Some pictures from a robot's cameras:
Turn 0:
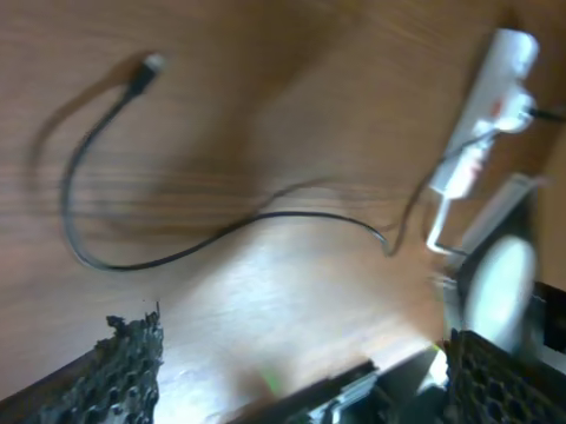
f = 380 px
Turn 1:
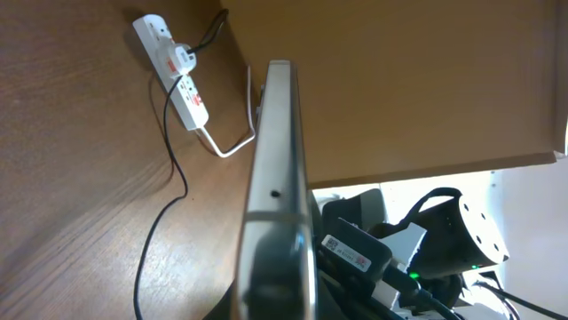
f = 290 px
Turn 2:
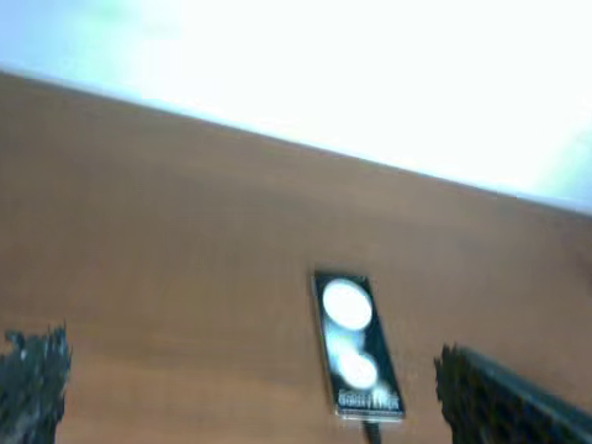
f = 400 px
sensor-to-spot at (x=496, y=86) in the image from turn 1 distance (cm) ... 73
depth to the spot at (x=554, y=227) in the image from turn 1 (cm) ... 234
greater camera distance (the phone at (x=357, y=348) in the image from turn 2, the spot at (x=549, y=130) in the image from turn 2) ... spot at (x=549, y=130) in the image from turn 2
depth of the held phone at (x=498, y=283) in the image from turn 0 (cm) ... 17
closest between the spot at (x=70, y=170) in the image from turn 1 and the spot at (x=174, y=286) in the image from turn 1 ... spot at (x=70, y=170) in the image from turn 1
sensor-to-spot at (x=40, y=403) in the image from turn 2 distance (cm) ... 8
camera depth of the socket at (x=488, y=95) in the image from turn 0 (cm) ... 43
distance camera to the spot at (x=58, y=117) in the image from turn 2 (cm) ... 52
